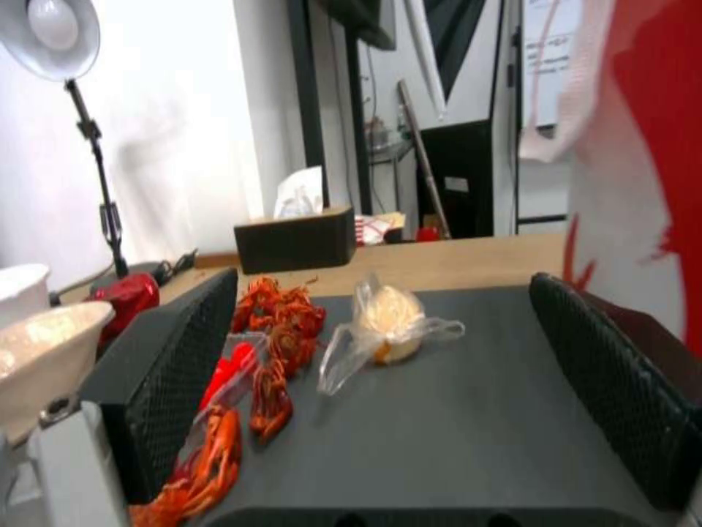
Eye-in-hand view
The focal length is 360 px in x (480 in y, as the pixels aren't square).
Question: Estimate the camera's range to pixel (x=41, y=214).
Answer: Around 95.9 centimetres.

Question: The knotted plastic bag at (x=384, y=321) and the crushed red can at (x=128, y=296): which of them is farther from the lens?
Answer: The crushed red can.

Question: Which of pixel (x=283, y=363) and pixel (x=515, y=202) is at the front, depth-wise?
Answer: Pixel (x=283, y=363).

Question: Can you tell how far pixel (x=208, y=461) is from the camera?
Answer: Around 27.6 centimetres.

Question: If you stretched a string from the knotted plastic bag at (x=384, y=321) straight to the crushed red can at (x=128, y=296), how long would it be?
Answer: Around 42.6 centimetres.

Question: Is pixel (x=170, y=260) more than 60 centimetres from where the picture was taken? Answer yes or no.
Answer: Yes.

Question: Find the depth of pixel (x=687, y=107).
Answer: Around 18.2 centimetres.

